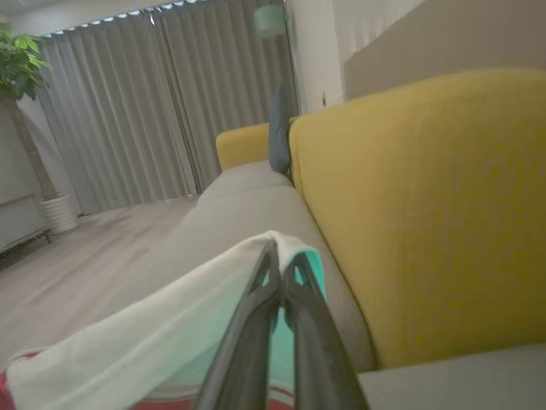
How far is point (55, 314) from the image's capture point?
1336mm

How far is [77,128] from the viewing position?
3.473 metres

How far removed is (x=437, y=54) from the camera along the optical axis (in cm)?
72.1

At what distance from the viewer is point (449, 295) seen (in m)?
0.363

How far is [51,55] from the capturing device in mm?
3277

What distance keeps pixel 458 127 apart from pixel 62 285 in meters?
2.084

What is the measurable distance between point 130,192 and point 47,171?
88.5cm

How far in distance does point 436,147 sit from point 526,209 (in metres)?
0.139

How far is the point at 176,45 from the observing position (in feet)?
10.846

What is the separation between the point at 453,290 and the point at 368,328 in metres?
0.181

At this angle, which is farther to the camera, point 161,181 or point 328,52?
point 161,181

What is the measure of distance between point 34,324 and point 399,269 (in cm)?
166.3

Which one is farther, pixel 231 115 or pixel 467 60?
pixel 231 115

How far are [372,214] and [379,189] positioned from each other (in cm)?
4.1

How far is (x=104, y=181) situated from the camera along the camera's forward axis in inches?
143.37

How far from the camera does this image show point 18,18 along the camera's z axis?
3.138 m

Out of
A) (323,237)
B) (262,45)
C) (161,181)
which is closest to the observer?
(323,237)

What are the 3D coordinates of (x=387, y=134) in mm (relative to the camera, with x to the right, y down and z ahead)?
(153, -95, 379)

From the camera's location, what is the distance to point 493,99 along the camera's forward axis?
0.325 m

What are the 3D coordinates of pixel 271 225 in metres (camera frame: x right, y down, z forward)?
(-0.007, 0.065, 0.888)

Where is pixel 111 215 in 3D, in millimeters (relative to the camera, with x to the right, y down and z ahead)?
(-1932, 128, 3364)

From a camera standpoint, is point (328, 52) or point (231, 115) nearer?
point (328, 52)

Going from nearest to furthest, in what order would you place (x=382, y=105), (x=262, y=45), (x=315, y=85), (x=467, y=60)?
(x=382, y=105)
(x=467, y=60)
(x=315, y=85)
(x=262, y=45)
